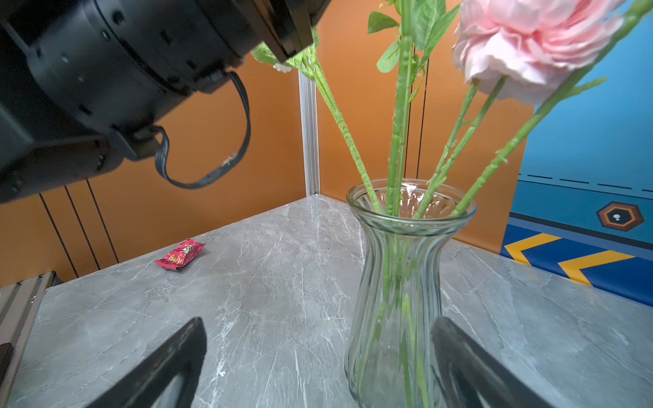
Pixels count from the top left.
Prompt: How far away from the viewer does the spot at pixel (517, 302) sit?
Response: about 0.364 metres

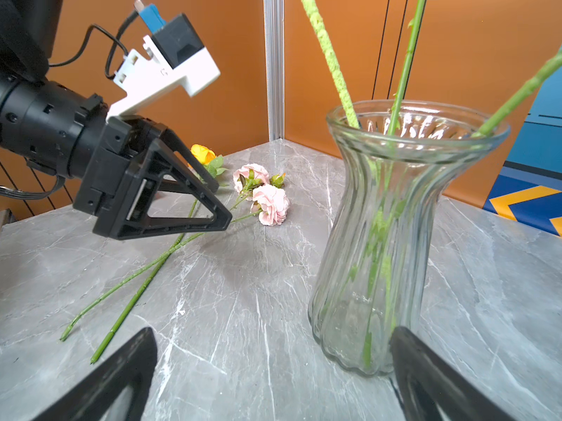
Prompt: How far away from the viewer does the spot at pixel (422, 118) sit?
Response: about 0.176 metres

